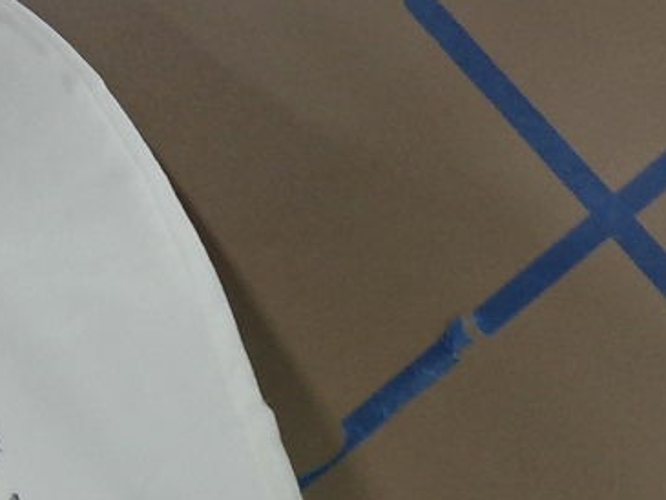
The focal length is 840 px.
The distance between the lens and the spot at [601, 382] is 29.0cm.
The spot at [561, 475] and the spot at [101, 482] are 15.8cm apart.
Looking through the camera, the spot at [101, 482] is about 29.4cm away.
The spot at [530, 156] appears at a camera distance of 29.5cm.
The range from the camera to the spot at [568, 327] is 29.2cm.
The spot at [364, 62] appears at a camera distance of 30.3cm.
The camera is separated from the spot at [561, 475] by 29.1cm.
